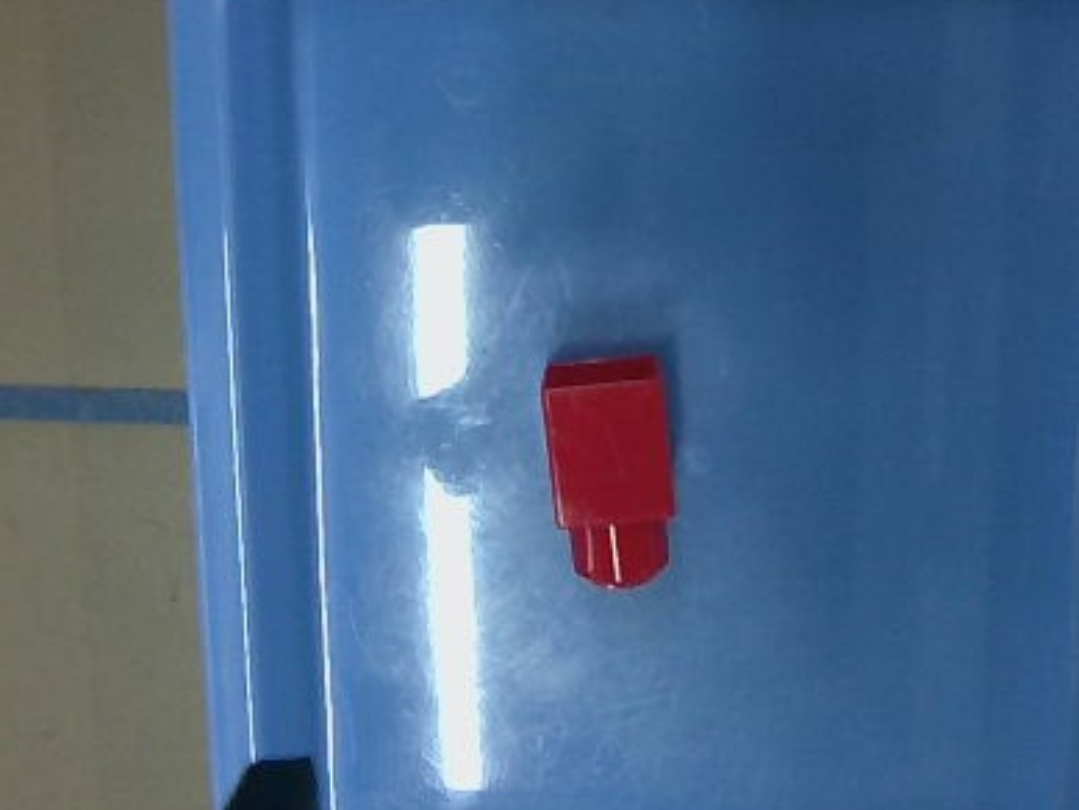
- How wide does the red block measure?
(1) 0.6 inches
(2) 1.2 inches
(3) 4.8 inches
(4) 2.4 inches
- (2) 1.2 inches
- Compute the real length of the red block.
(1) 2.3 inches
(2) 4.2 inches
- (1) 2.3 inches
